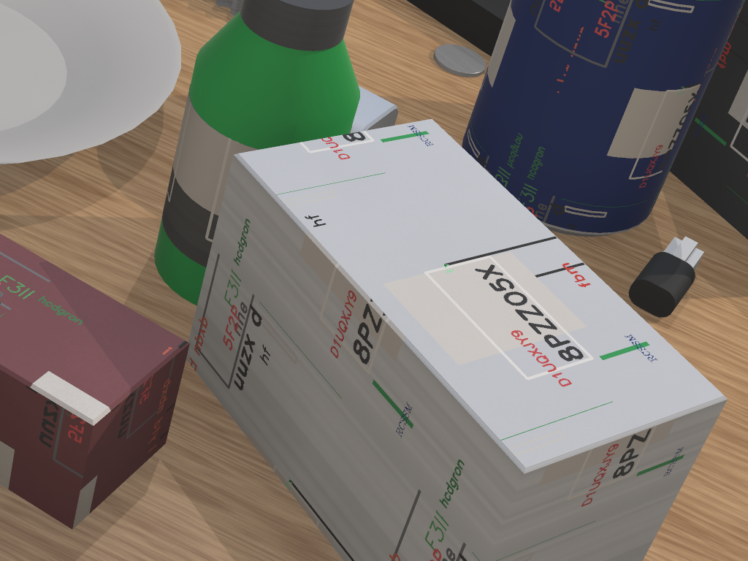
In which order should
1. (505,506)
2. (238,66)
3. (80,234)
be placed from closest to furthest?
1. (505,506)
2. (238,66)
3. (80,234)

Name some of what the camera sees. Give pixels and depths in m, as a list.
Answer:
- plug [666, 277]: 0.536 m
- box [437, 359]: 0.370 m

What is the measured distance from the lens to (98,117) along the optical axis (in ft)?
1.706

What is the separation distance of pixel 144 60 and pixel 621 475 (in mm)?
252

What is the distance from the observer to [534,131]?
54.0cm

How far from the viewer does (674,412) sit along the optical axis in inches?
14.85

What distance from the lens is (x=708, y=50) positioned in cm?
52.3

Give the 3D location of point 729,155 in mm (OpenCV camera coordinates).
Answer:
(132, -46, 589)

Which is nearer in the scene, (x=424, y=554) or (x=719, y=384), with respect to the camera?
(x=424, y=554)

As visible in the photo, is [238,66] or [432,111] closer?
[238,66]

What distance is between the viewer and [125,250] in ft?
1.614

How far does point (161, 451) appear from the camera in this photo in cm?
42.9

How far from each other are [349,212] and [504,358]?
0.060m

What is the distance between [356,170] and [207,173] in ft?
0.174

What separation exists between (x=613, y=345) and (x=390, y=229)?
6.4 cm

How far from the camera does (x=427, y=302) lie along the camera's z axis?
0.386m

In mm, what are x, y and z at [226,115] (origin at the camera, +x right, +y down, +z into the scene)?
(-41, -46, 441)

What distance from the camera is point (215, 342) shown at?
0.444m
